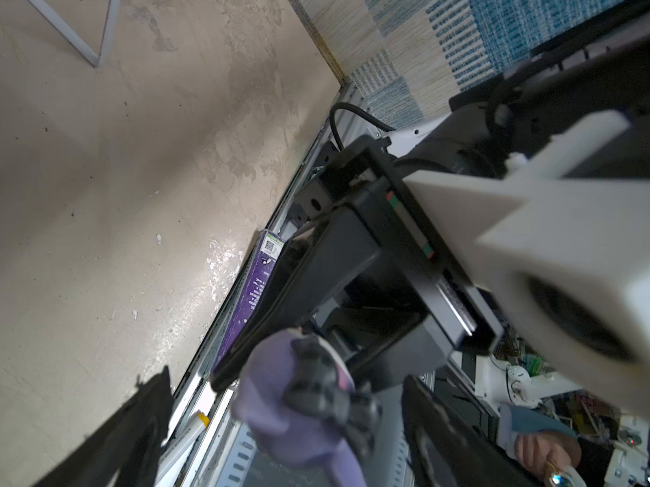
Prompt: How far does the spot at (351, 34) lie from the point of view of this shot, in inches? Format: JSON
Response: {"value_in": 23}

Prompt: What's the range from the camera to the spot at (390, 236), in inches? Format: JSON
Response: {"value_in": 4}

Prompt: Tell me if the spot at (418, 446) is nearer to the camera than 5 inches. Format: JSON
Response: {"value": true}

